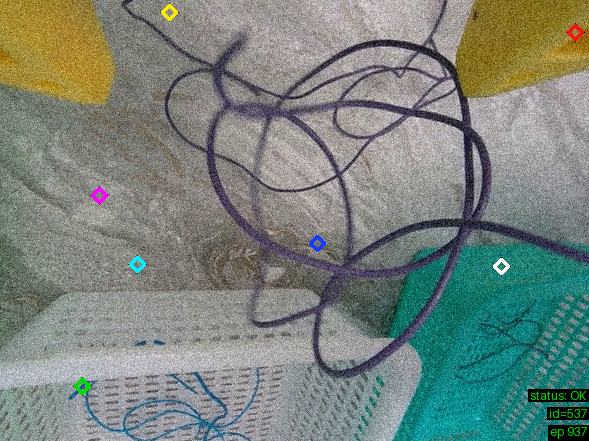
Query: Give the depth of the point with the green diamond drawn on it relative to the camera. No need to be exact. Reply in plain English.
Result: Looks like 284 millimeters.
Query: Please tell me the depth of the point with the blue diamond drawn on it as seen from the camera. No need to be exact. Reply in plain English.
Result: 296 millimeters from the camera.
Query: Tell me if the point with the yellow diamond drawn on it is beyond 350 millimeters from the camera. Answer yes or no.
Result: No.
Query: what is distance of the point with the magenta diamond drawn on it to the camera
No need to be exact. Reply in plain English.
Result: Estimated at 231 millimeters.
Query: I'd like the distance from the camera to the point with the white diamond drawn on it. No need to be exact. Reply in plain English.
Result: The depth is 281 millimeters.
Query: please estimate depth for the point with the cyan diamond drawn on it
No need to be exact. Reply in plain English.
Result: It's 262 millimeters away.
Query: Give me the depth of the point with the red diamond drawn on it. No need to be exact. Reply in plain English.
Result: 63 millimeters, roughly.
